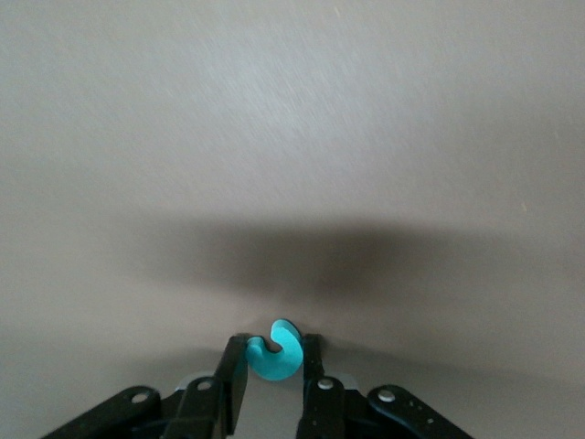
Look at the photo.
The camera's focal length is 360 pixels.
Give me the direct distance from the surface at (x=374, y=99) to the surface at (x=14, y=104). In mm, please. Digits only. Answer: 152
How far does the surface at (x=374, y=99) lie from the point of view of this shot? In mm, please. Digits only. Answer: 143
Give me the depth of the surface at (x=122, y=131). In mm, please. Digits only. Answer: 149
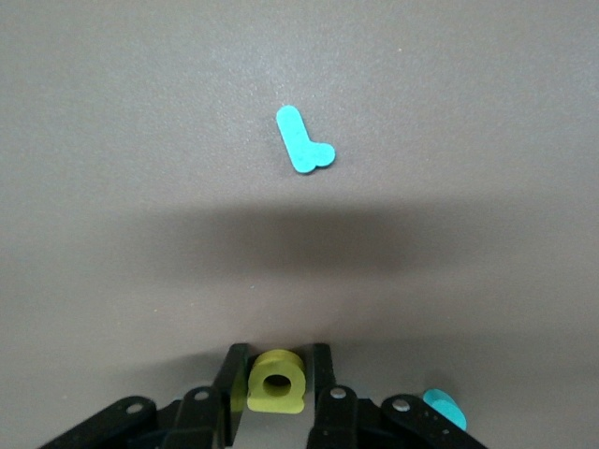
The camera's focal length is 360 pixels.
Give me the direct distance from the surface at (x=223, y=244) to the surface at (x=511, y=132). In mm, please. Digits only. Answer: 122
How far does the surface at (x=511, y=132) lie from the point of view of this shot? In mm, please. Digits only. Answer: 140
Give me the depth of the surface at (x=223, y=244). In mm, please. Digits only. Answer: 147
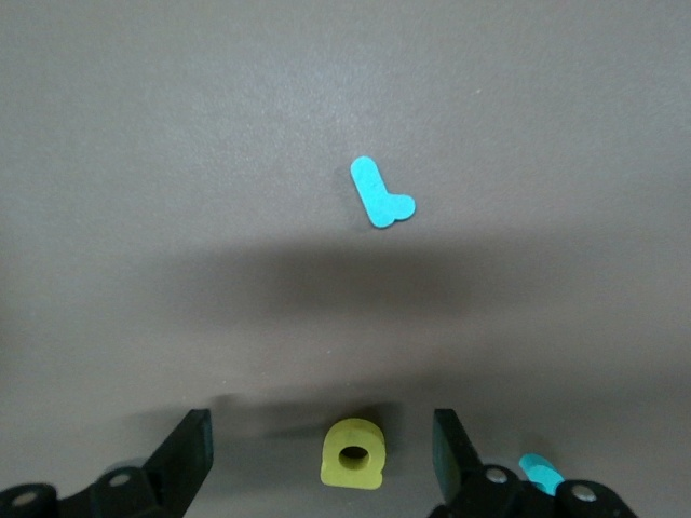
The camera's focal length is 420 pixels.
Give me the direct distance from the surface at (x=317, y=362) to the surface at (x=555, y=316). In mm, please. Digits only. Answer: 92
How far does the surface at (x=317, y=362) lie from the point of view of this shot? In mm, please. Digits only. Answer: 160
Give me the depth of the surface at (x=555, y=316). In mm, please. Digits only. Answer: 158
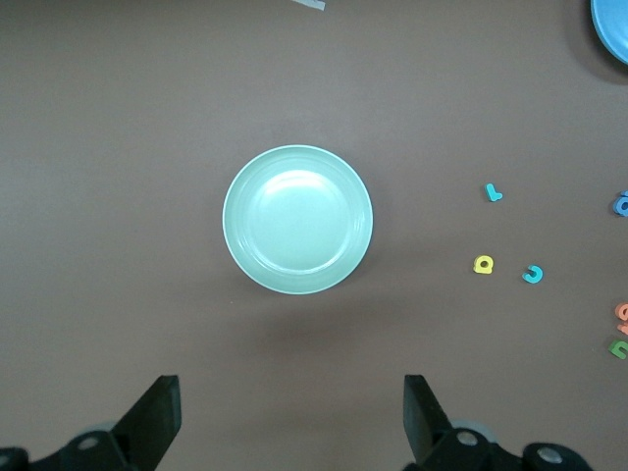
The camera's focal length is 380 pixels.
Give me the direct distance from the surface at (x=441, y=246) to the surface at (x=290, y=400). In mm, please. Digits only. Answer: 312
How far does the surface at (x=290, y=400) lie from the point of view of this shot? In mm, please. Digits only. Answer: 558
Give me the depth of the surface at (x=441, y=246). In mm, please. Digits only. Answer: 531
